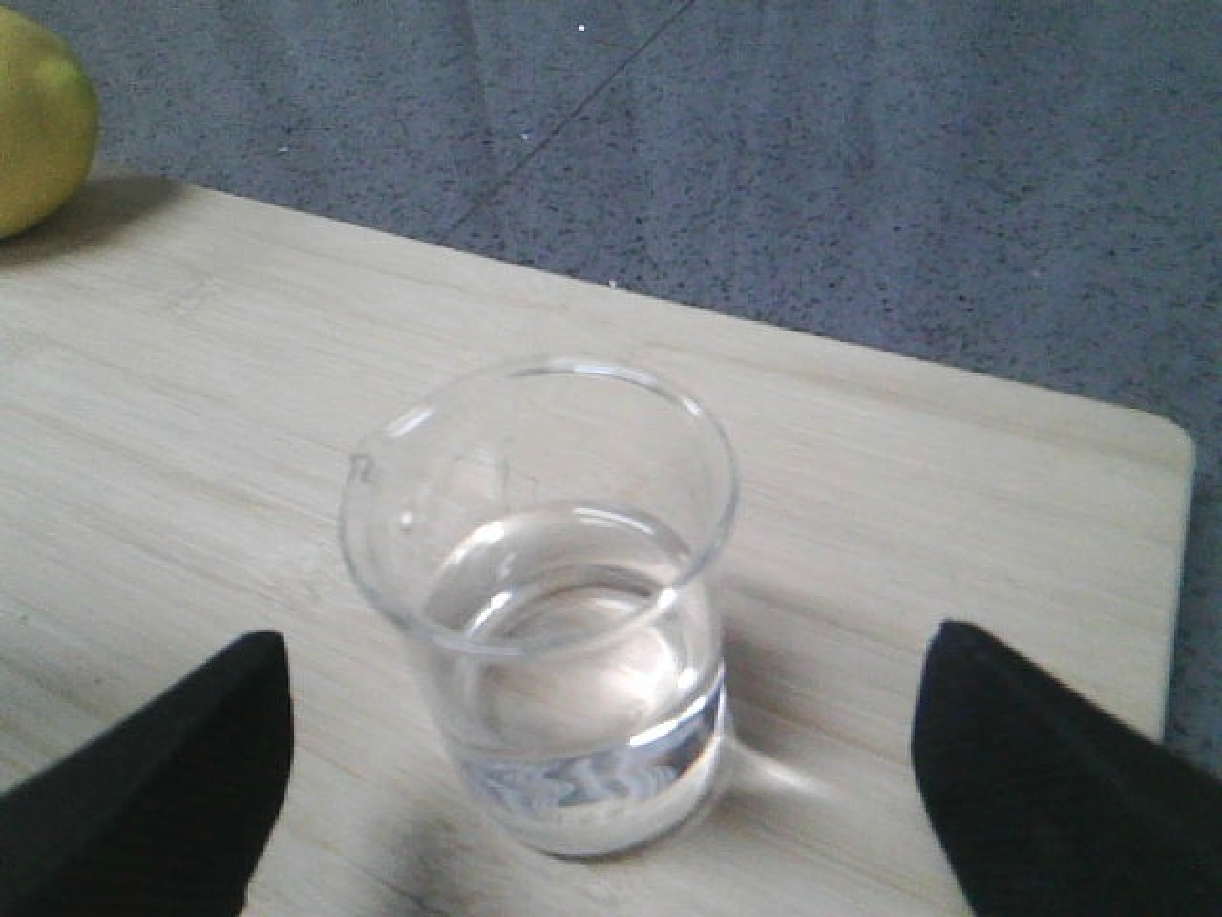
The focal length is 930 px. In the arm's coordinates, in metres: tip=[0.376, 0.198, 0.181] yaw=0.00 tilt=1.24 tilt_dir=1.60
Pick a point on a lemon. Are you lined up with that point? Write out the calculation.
Lemon: at (48, 100)
Where the gripper would land, going straight down: (641, 795)
Gap right in the picture ~ -0.153 m
Gap up in the picture ~ 0.194 m
Picture right, in the arm's axes = (cos(yaw), sin(yaw)) = (cos(0.00), sin(0.00)) = (1.000, 0.000)
Picture up, in the arm's axes = (-sin(yaw), cos(yaw)) = (0.000, 1.000)
Move = gap right * picture right + gap up * picture up = -0.153 * (1.000, 0.000) + 0.194 * (0.000, 1.000) = (-0.153, 0.194) m
Goal = tip + move = (0.376, 0.198) + (-0.153, 0.194) = (0.223, 0.392) m
Length of the move = sqrt((-0.153)**2 + 0.194**2) = 0.247 m
Lined up (within 0.02 m)? 0.247 >= 0.02, so no
